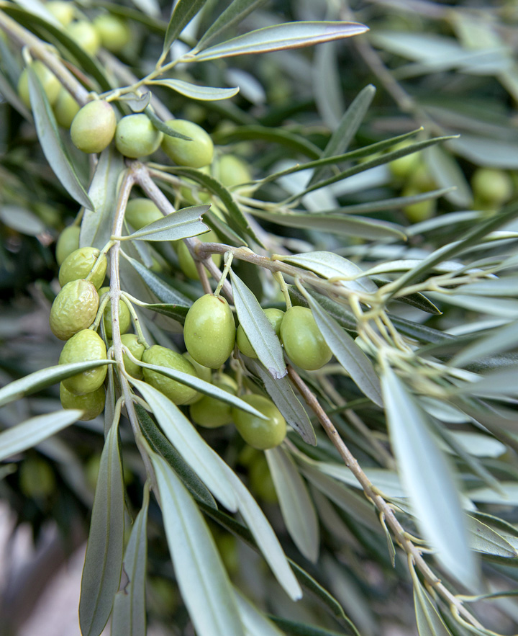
- Which is farther away in this picture, the narrow green leaf at x=429, y=480 or the unripe olive at x=209, y=330?
= unripe olive
- What is the distance between the camera and the shaded leaf at x=280, y=39 (millimeters)? Digits only.
= 205
- What's the distance from my viewpoint to the olive tree branch at x=378, y=500 (millimeters)? Digits only.
= 185
- depth of the surface at x=143, y=428
[millimeters] Digits only.
= 184
- How far apart are the unripe olive at x=209, y=330 and the narrow green leaf at x=429, y=480 in real space, point to point (millimeters)? Digits only.
= 67
- How far into the scene is the surface at x=414, y=469, counting from the camera (millimeters)? Digits only.
= 140
- Kindly provide the distance between the surface at x=139, y=145 and the shaded leaf at x=280, y=39. [millimeters] Digits only.
= 57
